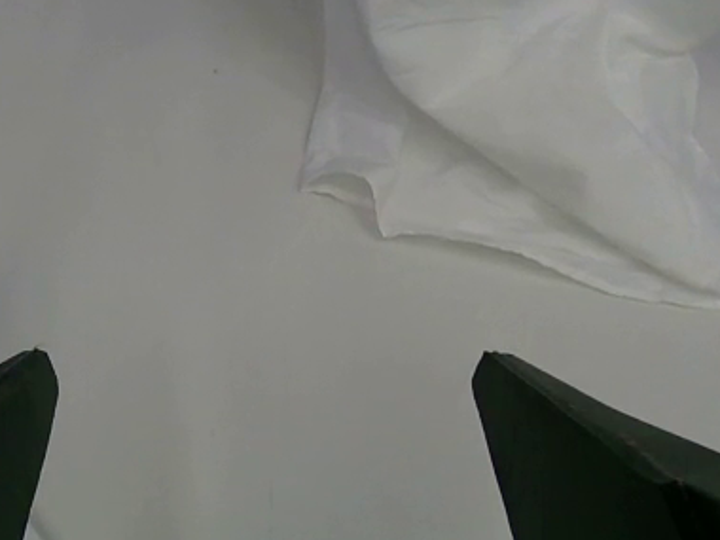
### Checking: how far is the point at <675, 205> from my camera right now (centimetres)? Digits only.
53.5

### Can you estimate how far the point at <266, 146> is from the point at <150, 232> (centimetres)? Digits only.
11.7

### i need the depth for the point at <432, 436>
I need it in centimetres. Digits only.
46.9

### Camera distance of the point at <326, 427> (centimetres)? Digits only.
46.3

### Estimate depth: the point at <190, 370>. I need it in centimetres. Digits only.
47.0

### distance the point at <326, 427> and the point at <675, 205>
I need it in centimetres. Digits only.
28.7

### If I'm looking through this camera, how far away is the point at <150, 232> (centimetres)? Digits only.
52.2

